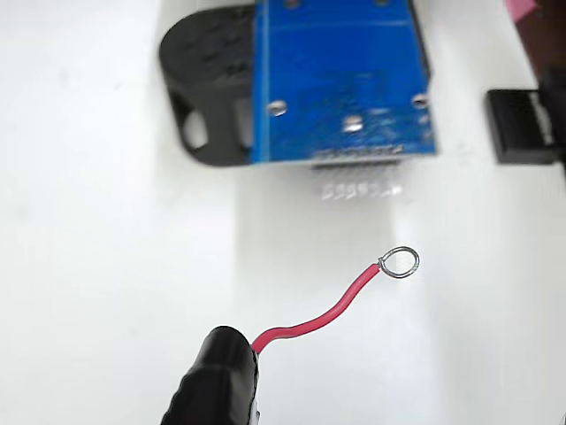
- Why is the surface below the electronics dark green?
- The surface isn't dark green; it is white.
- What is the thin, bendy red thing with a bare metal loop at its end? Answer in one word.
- Wire
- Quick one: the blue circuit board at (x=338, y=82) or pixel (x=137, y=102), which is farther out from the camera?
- Pixel (x=137, y=102)
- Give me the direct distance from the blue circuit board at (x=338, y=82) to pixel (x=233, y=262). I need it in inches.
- About 4.4in
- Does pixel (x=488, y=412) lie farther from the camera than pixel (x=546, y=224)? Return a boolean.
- False
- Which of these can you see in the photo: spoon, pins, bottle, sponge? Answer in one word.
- Pins
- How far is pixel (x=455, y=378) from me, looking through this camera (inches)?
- About 11.6in
